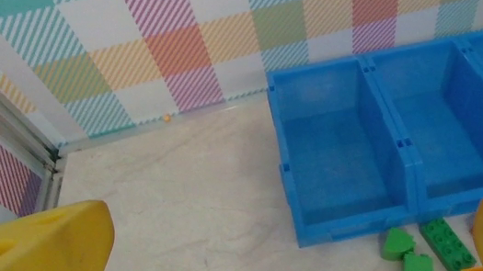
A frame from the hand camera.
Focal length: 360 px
Would turning the camera to the left make the green brick @ x=399, y=242 drift toward the edge of the frame? Answer: Yes
When laying out callouts, which side of the green brick @ x=399, y=242, right or left, is nearer the gripper? Answer: Left
